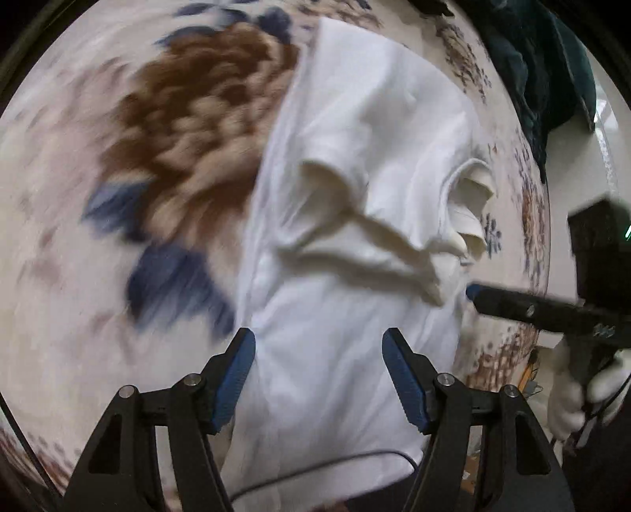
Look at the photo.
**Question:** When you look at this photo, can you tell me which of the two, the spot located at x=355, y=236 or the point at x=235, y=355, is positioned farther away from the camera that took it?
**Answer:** spot located at x=355, y=236

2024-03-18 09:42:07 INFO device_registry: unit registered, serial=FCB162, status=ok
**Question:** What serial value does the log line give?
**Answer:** The serial value in the log line is FCB162.

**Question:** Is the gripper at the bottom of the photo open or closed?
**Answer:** It is open.

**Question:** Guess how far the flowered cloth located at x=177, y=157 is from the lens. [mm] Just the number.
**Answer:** 92

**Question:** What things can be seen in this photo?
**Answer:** There is a white piece of fabric on a floral cover, two black grippers with blue pads, a dark cloth, and a white-gloved hand.

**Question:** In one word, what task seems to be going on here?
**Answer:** Folding

